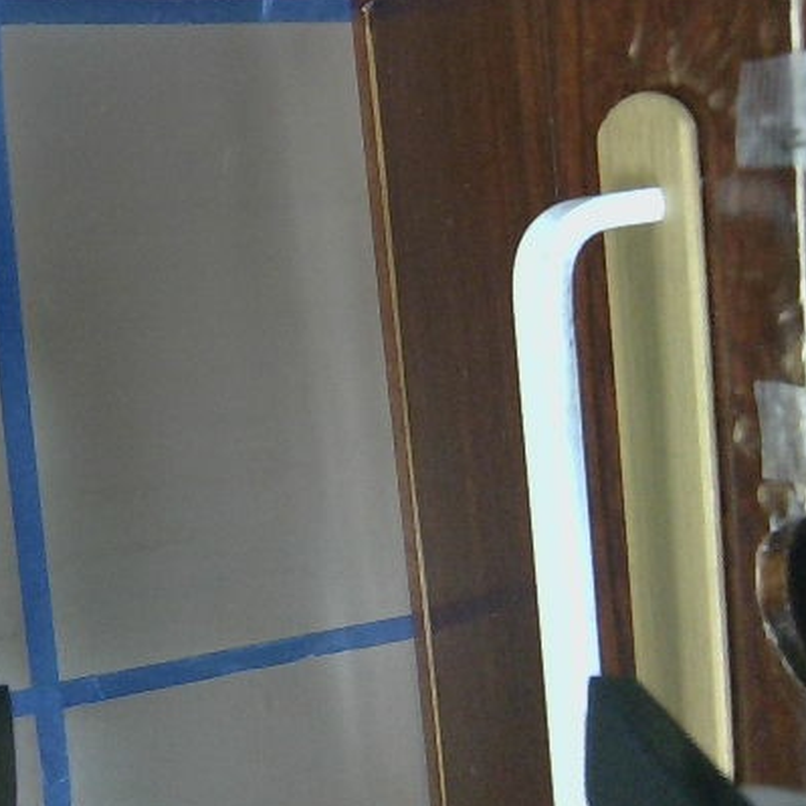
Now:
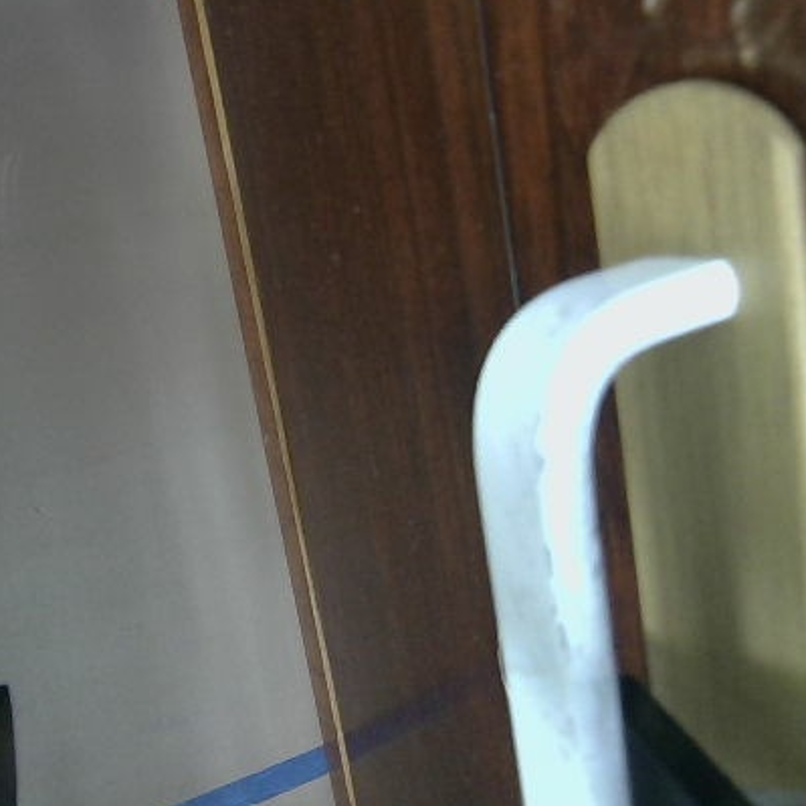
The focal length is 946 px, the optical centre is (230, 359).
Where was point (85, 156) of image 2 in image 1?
[282, 151]
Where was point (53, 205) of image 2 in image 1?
[257, 183]
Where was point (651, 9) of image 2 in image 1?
[631, 54]
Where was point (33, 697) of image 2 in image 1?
[206, 532]
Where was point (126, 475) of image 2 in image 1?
[286, 380]
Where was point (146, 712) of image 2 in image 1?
[283, 560]
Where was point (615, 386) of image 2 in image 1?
[609, 280]
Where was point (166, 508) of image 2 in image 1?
[312, 409]
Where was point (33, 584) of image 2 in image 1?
[215, 449]
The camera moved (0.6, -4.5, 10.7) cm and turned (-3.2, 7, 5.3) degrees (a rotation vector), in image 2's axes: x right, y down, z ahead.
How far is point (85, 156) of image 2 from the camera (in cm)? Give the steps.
Match in image 1: (282, 151)
Lens distortion: small
Without the rotation = (282, 151) rotated by (3.2, -7, -5.3) degrees = (144, 96)
Parallax in y = 96 − 156 = -60 px
Pixels from centre = 96 − 359 = -263 px
Depth = (focal length × move down − pixels from centre × move ahead) / parallax = (946 × (-4.5) − (-263) × 10.7) / (-60) = (-4257 − (-2814.1)) / (-60) = -1442.9 / (-60) = 24.0 cm
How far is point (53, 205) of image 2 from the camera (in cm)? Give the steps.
Match in image 1: (257, 183)
Lens distortion: small
Without the rotation = (257, 183) rotated by (3.2, -7, -5.3) degrees = (122, 130)
Parallax in y = 130 − 205 = -75 px
Pixels from centre = 130 − 359 = -229 px
Depth = (focal length × move down − pixels from centre × move ahead) / parallax = (946 × (-4.5) − (-229) × 10.7) / (-75) = (-4257 − (-2450.3)) / (-75) = -1806.7 / (-75) = 24.1 cm
